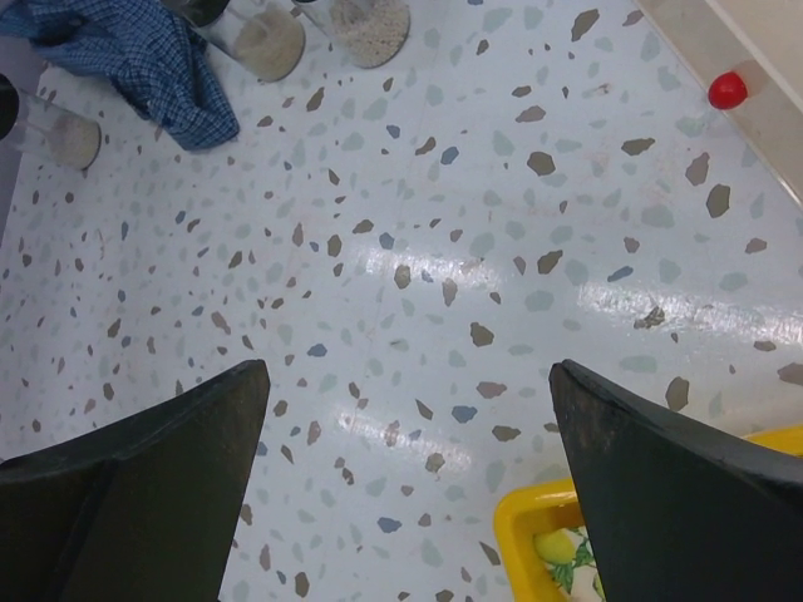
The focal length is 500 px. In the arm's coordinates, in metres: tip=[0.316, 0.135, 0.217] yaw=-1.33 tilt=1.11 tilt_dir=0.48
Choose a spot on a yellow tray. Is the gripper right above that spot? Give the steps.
Yellow tray: pixel (540, 508)
Spot straight below the gripper: (545, 383)
Error right in the image ≈ 0.006 m
Error up in the image ≈ -0.068 m
Image right, in the arm's axes = (cos(yaw), sin(yaw)) = (cos(-1.33), sin(-1.33)) = (0.238, -0.971)
Image up, in the arm's axes = (-sin(yaw), cos(yaw)) = (0.971, 0.238)
Move = error right · image right + error up · image up = 0.006 · (0.238, -0.971) + (-0.068) · (0.971, 0.238) = (-0.065, -0.022) m
New position = tip + move = (0.316, 0.135) + (-0.065, -0.022) = (0.251, 0.113) m
Length of the move = √((-0.065)² + (-0.022)²) = 0.069 m
Lined up (within 0.02 m)? 0.069 ≥ 0.02, so no
